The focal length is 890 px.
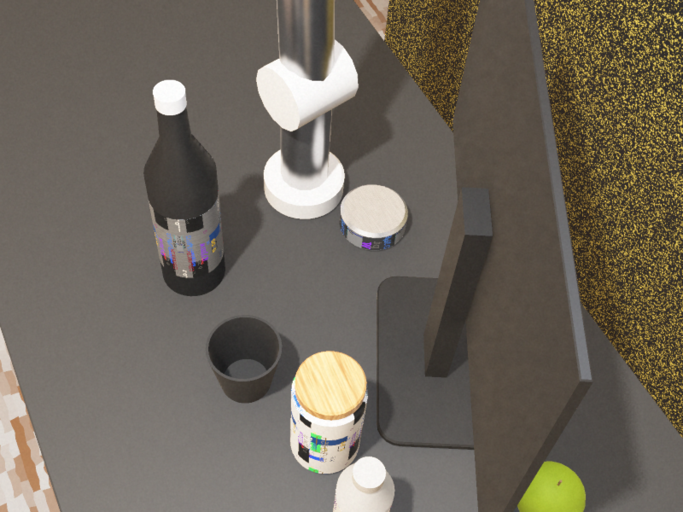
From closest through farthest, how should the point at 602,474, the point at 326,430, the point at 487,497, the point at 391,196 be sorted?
the point at 487,497 → the point at 326,430 → the point at 602,474 → the point at 391,196

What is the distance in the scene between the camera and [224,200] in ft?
3.808

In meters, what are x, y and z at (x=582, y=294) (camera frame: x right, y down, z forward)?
(0.412, 0.066, 1.530)

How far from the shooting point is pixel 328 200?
3.713 feet

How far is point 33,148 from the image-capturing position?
1193 millimetres

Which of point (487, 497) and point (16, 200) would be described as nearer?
point (487, 497)

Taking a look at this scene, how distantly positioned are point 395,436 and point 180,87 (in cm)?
43.2

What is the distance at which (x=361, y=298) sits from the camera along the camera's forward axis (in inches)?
42.71

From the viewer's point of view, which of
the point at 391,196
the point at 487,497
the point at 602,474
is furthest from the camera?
the point at 391,196

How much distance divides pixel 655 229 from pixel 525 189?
679 millimetres

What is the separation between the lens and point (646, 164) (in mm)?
1260

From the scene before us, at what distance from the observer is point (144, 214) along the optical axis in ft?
3.739

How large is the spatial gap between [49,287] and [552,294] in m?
0.682

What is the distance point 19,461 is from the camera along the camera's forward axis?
1908 millimetres

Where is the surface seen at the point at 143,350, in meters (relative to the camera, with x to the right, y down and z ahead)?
(-0.228, 0.108, 1.027)

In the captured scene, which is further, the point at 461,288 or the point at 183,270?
the point at 183,270

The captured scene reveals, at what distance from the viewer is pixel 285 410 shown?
994mm

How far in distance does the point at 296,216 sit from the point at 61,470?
416 millimetres

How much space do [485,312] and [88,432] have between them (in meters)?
0.452

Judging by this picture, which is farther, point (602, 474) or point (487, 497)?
point (602, 474)

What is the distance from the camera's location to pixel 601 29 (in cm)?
124.9

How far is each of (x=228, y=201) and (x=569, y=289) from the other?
67.0 cm

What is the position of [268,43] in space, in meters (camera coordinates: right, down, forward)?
(-0.109, -0.319, 1.338)
